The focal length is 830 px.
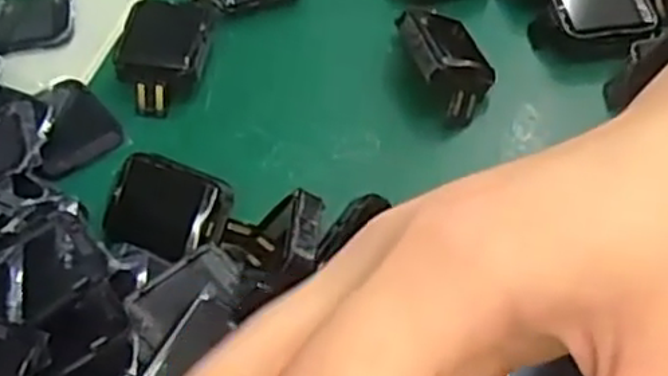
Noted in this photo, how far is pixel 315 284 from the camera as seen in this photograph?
6.02 inches

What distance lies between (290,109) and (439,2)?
0.09m

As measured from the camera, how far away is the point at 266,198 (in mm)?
304

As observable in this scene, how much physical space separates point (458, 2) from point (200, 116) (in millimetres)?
123

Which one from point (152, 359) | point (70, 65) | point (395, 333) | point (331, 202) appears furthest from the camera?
point (70, 65)

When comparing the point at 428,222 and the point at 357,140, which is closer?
the point at 428,222

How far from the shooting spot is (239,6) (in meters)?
0.35

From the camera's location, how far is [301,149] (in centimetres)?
31.5

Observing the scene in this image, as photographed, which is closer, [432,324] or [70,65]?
[432,324]

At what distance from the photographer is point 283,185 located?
1.007 ft

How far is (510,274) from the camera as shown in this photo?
0.13m

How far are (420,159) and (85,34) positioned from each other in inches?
5.90

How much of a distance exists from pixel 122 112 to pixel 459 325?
0.23 meters

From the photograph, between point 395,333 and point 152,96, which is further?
point 152,96

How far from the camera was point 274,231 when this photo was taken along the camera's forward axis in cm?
28.7

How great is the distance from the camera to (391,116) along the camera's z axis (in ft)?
1.08

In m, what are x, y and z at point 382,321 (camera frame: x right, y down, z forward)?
(0.007, 0.020, 0.124)

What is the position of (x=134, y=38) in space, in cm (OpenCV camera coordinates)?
(-7.5, -5.7, 32.5)

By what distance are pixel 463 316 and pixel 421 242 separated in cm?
1.3

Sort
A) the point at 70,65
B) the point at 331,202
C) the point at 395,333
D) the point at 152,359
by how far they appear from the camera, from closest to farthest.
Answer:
1. the point at 395,333
2. the point at 152,359
3. the point at 331,202
4. the point at 70,65

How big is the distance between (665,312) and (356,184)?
0.18 metres

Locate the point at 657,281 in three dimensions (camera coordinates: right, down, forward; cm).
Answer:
(5.1, 1.5, 12.8)

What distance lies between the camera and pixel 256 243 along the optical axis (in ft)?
0.94
